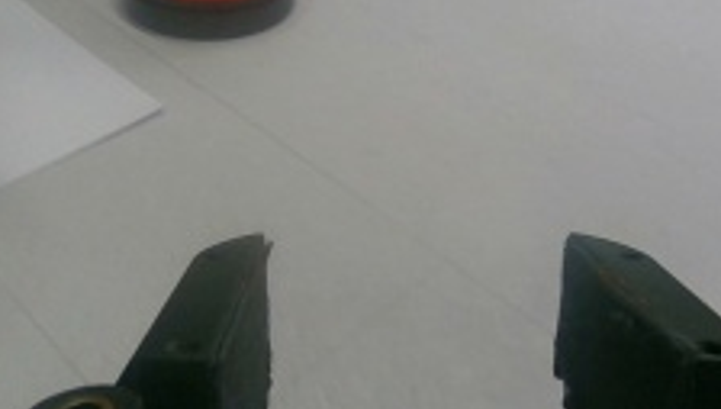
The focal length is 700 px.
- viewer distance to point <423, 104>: 9.7 inches.
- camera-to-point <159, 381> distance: 2.7 inches.
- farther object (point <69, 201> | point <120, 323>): Point <69, 201>.
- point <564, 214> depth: 8.2 inches.
